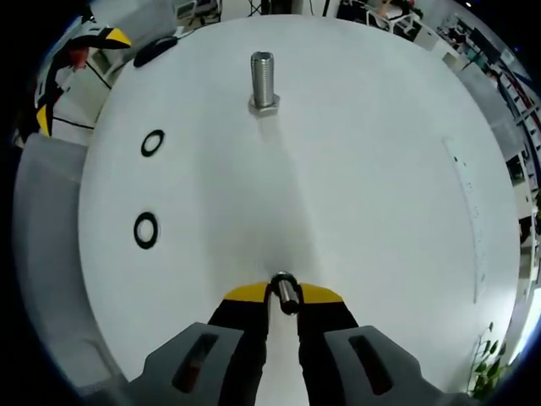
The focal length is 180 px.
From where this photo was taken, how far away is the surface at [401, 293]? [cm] 13.1
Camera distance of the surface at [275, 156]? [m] 0.155
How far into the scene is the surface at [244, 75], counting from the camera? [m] 0.180
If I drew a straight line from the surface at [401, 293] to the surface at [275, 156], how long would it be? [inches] 7.1
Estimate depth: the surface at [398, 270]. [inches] 5.3
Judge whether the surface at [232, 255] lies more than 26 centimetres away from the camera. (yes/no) No
